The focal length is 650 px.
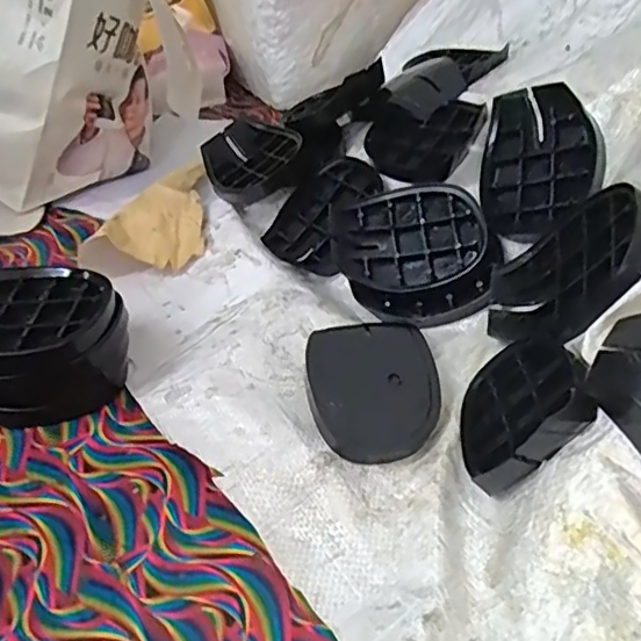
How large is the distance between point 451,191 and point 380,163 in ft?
0.35

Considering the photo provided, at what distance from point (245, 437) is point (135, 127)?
0.42 m

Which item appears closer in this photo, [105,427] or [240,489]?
[240,489]

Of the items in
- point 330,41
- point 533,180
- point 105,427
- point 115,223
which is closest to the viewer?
point 105,427

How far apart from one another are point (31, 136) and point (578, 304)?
19.84 inches

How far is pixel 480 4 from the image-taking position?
2.543ft

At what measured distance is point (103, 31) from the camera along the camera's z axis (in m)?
0.61

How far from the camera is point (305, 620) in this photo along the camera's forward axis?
35.3cm

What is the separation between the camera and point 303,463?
41.2cm

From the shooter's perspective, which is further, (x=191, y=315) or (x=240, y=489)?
(x=191, y=315)

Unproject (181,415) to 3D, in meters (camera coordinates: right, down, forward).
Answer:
(-0.094, 0.064, 0.442)

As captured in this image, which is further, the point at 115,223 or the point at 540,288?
the point at 115,223

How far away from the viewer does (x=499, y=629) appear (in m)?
0.34

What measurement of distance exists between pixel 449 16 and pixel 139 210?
17.94 inches

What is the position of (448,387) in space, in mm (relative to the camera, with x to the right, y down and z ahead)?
(91, 48, 466)

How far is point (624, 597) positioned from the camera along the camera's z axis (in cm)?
30.1

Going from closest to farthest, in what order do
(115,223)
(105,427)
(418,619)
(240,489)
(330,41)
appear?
(418,619) → (240,489) → (105,427) → (115,223) → (330,41)

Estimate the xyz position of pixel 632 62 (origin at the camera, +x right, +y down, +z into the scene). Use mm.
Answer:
(236, -196, 495)

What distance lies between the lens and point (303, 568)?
0.37 metres

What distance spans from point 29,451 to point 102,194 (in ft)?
1.09

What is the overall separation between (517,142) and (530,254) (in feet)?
0.35

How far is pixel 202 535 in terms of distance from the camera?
0.39m

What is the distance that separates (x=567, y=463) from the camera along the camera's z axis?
34.0cm
